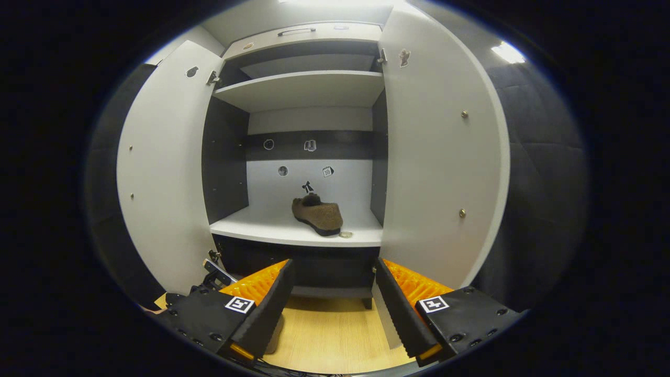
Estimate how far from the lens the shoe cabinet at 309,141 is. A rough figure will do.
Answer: 59 cm.
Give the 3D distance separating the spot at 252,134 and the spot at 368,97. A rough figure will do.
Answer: 47 cm.
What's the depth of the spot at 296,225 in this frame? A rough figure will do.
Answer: 45 cm.
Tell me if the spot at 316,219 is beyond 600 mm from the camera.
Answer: No.
